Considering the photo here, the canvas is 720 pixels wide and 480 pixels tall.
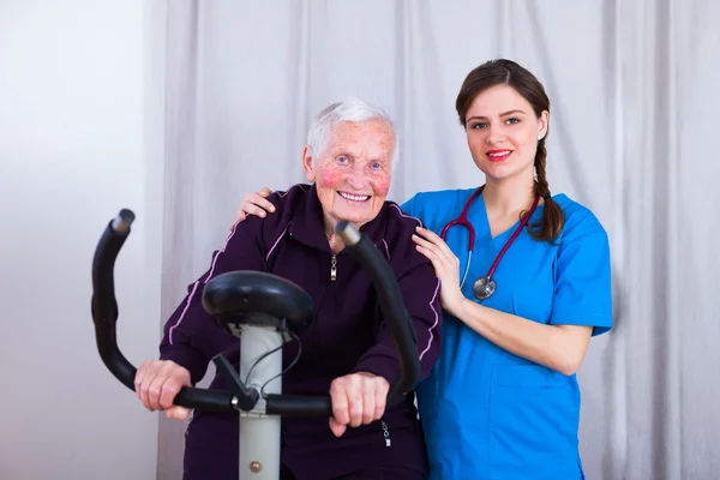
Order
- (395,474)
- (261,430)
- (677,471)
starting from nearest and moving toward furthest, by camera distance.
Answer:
(261,430)
(395,474)
(677,471)

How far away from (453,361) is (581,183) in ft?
2.99

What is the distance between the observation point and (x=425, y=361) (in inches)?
57.6

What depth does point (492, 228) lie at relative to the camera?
1.89 meters

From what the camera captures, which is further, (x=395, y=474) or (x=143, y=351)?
(x=143, y=351)

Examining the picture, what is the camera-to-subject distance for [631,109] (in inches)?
93.6

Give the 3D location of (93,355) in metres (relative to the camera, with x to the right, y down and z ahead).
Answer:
(-0.88, 0.38, 2.43)

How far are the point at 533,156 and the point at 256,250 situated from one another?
30.3 inches

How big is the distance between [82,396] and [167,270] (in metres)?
0.50

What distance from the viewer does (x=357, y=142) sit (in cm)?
164

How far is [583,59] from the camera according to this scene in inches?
94.2

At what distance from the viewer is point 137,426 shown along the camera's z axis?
2.47 metres

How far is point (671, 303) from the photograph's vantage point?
7.54ft

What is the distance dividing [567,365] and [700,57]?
1.23 m

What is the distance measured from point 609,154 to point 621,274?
39cm

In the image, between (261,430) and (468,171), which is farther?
(468,171)

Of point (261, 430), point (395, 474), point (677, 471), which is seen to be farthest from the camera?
point (677, 471)

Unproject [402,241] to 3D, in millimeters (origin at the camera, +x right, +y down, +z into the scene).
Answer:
(96, 4, 1662)

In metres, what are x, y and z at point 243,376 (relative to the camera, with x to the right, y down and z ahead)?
(-0.17, 0.19, 1.05)

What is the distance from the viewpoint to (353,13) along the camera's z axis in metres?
2.45

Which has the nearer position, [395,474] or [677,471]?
[395,474]

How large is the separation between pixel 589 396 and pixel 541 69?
1.07 m

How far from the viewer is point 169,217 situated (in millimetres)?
2441
